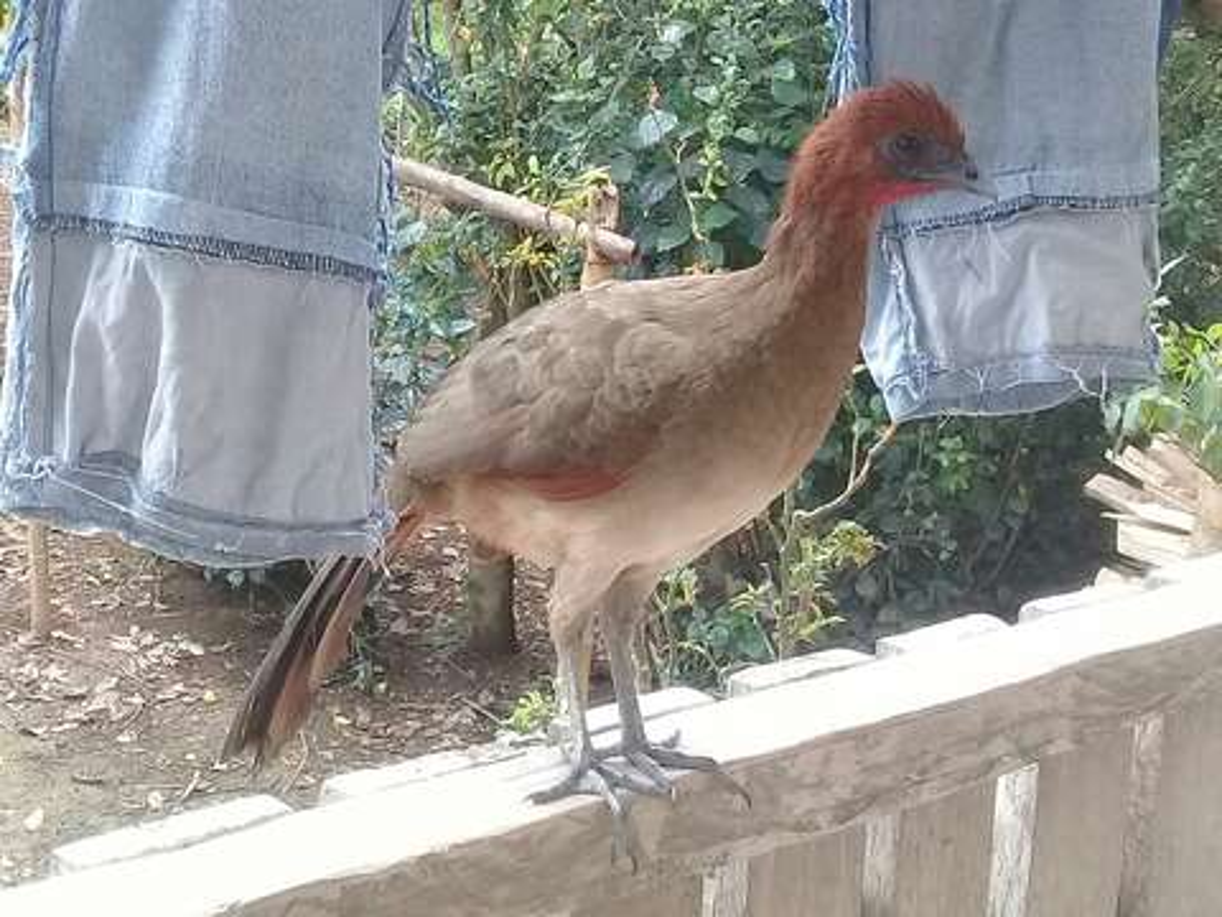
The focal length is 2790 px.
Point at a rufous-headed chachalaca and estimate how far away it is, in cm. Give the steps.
Position in the image: (640, 429)
Edge pixels: (258, 755), (955, 123)
Span in pixels = √((955 − 258)² + (755 − 123)²) = 941 px
True span ≈ 49.0 cm
Distance from the camera = focal length × true span / span in pixels = 2790 × 49.0 / 941 = 145.3 cm
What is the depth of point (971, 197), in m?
1.42
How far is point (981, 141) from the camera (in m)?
1.42
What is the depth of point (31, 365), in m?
1.14
